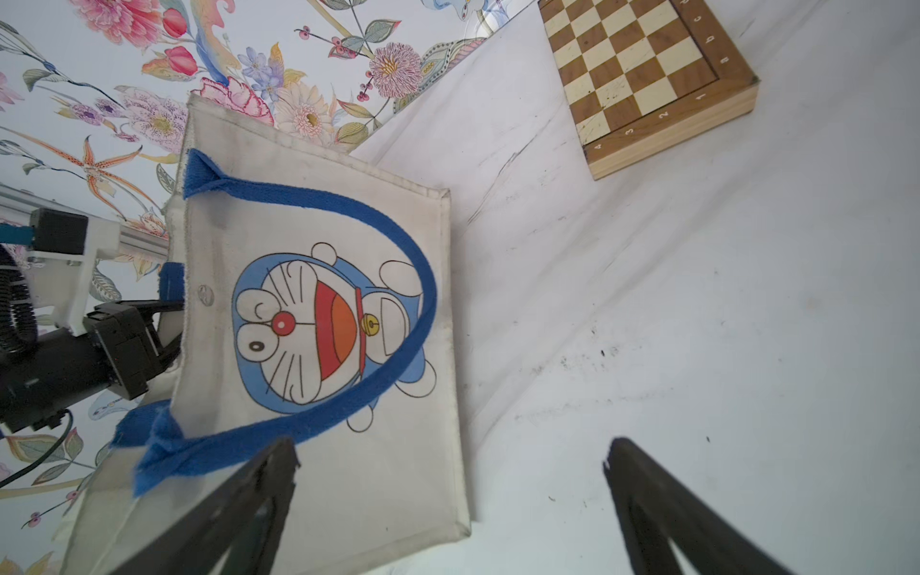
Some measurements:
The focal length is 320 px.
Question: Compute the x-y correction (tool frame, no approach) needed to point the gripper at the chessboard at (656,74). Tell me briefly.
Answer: 17.7 centimetres right and 10.9 centimetres up.

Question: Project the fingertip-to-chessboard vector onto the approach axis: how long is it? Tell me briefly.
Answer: Approx. 26.0 centimetres.

